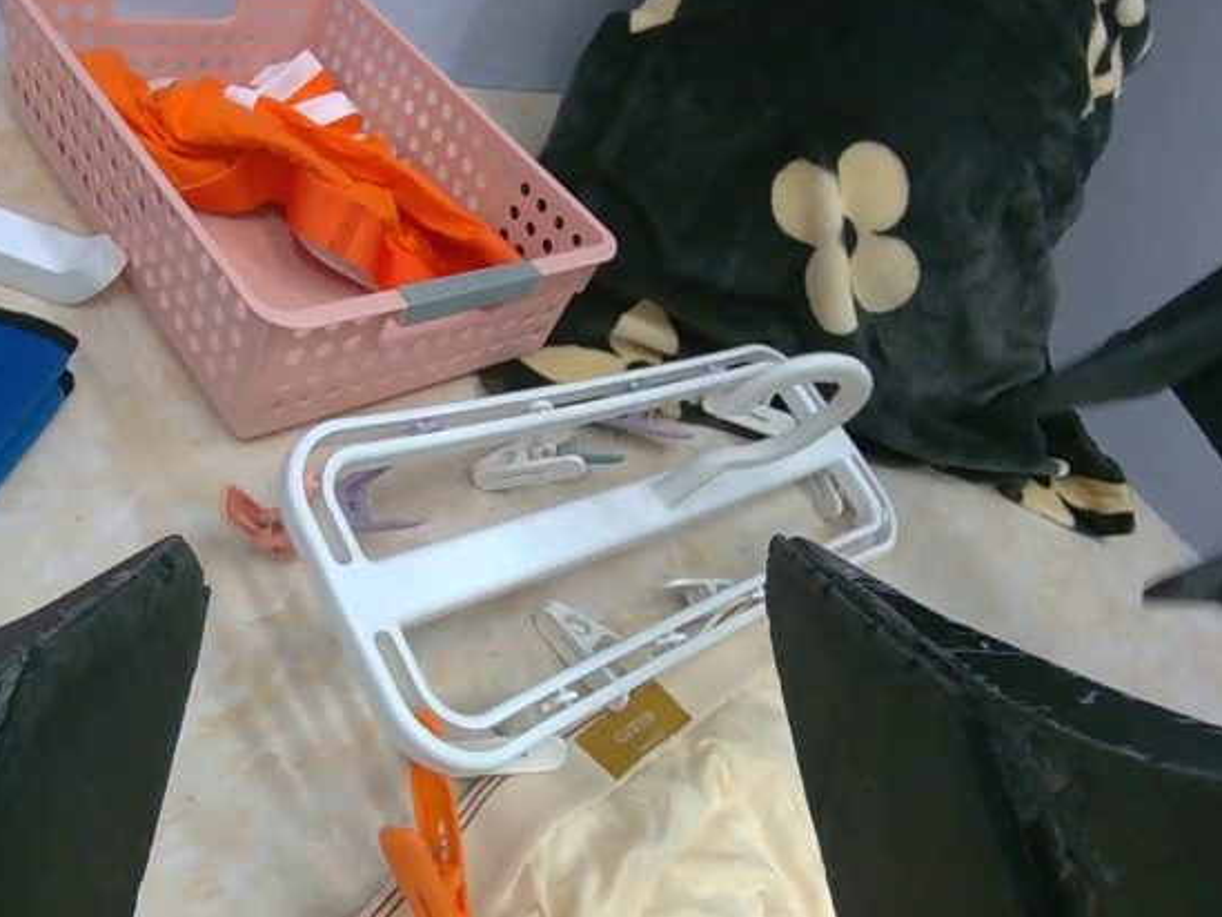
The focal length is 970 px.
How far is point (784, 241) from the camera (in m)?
0.535
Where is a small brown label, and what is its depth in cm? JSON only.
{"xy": [628, 731], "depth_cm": 39.7}
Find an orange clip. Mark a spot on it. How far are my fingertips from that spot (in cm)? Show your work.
Where the fingertips would meet: pixel (483, 561), depth ≈ 14.9 cm
Orange clip: pixel (417, 849), depth ≈ 30.8 cm
Ahead = object depth − fingertip depth = 30.8 − 14.9 = 15.9 cm
Right of the fingertips ≈ -2.1 cm
Down from the fingertips ≈ 11.3 cm
Distance = √(ahead² + right² + down²) = √(15.9² + (-2.1)² + 11.3²) = 19.6 cm
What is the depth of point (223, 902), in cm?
30.5
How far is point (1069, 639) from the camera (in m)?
0.556
